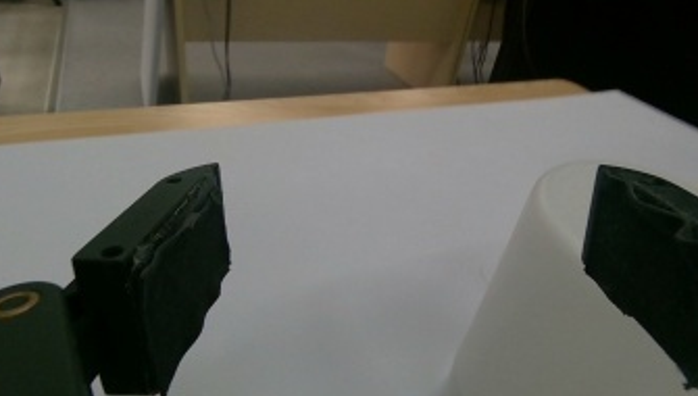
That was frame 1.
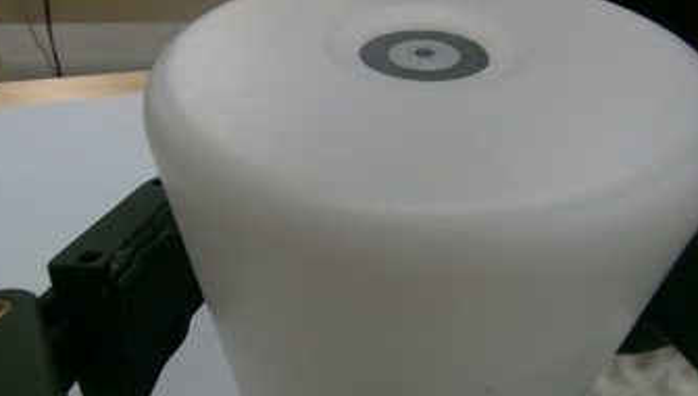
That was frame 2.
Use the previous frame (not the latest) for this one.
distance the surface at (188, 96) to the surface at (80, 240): 5 feet.
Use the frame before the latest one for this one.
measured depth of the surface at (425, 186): 1 foot.
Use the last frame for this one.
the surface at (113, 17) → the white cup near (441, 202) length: 5 feet.
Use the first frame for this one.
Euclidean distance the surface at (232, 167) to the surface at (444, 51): 6 feet.
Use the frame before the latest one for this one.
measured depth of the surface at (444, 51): 7 feet.
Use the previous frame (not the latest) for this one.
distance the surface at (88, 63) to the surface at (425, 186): 7 feet.
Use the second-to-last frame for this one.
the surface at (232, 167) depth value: 1 foot.
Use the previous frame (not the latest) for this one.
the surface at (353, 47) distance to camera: 9 feet.
